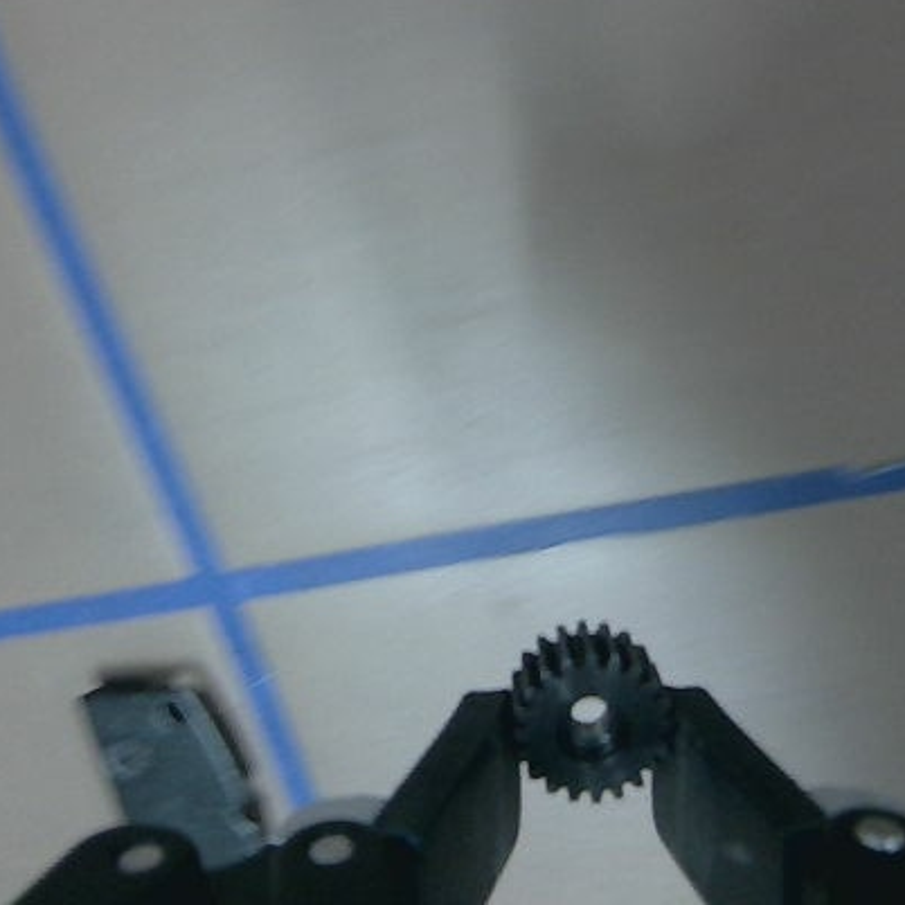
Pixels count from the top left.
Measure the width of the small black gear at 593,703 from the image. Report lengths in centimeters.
2.2 cm

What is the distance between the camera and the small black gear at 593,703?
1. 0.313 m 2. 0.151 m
2.

